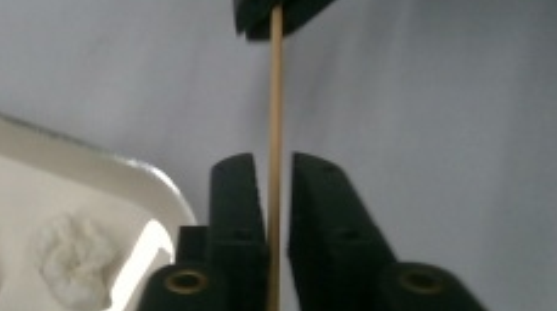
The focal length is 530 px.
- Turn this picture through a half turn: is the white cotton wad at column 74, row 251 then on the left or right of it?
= right
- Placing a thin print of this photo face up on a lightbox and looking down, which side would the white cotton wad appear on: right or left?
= left
